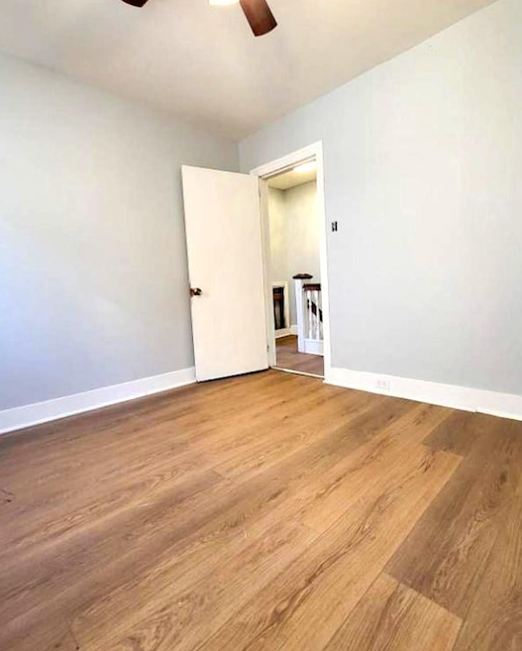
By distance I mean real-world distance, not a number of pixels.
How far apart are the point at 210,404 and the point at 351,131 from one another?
251 cm

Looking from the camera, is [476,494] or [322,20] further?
[322,20]

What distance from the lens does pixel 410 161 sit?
2270mm

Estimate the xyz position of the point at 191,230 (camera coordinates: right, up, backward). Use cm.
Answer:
(-65, 92, -316)

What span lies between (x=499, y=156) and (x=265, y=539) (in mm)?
2425

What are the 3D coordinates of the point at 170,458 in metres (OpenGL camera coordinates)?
(-0.49, -0.73, -1.88)

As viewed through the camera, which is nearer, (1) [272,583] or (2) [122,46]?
(1) [272,583]

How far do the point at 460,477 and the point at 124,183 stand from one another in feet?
10.4

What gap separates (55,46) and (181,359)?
8.27 ft

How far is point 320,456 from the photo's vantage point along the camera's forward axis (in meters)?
1.75

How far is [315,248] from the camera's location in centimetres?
544

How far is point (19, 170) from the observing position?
240 cm

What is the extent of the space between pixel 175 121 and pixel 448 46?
233 centimetres

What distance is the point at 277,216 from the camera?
19.0 ft

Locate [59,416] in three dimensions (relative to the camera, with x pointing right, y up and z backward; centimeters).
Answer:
(-152, -69, -263)

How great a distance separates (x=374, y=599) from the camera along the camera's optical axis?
3.17 feet

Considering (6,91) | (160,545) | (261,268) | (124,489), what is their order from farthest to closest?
1. (261,268)
2. (6,91)
3. (124,489)
4. (160,545)

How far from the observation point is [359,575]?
1.05 m

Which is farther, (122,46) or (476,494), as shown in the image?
(122,46)

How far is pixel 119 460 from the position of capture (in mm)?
1922

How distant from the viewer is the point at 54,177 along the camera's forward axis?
8.33ft

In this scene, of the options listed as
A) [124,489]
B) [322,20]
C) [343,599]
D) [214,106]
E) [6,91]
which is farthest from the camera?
[214,106]

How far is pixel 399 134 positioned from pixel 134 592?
2.93m
